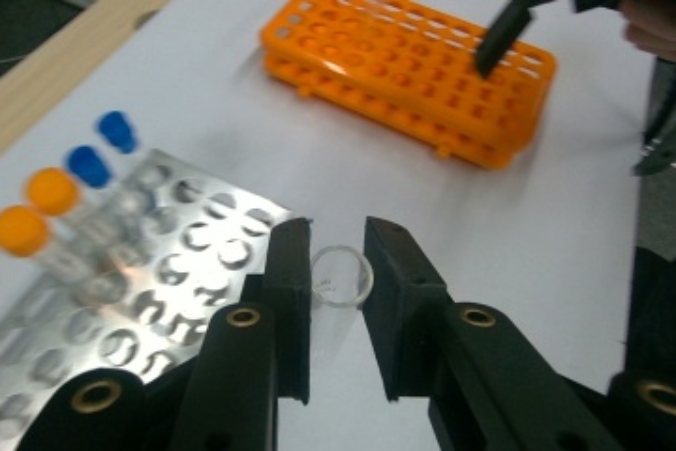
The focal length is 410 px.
lens-to-orange rack distance: 34.7 centimetres
lens-to-orange cap @ (21, 230) distance: 17.1 centimetres
the orange cap @ (21, 230) real width: 2.2 centimetres
